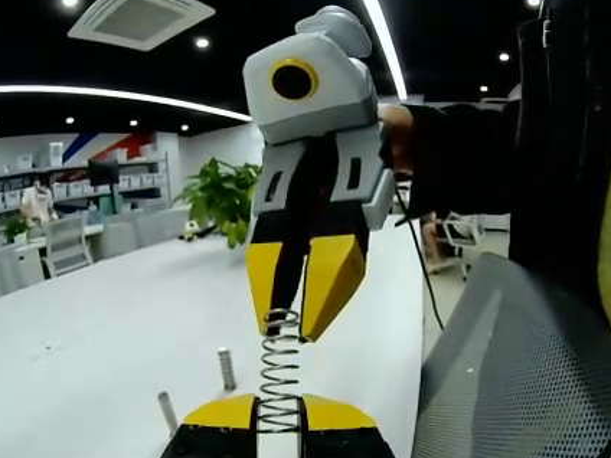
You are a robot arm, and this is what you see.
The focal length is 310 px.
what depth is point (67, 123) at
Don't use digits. Four hundred thirty-three centimetres
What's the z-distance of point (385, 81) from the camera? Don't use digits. Four hundred ninety-three centimetres
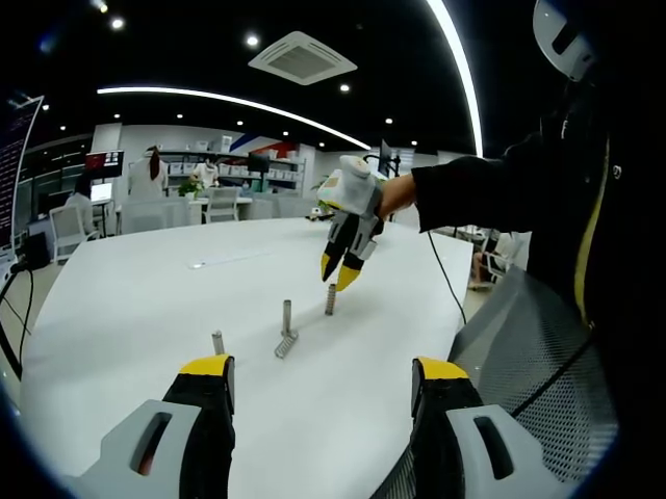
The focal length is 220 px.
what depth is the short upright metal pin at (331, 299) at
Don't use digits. Thirty-eight centimetres
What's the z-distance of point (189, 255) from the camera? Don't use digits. Fifty-nine centimetres
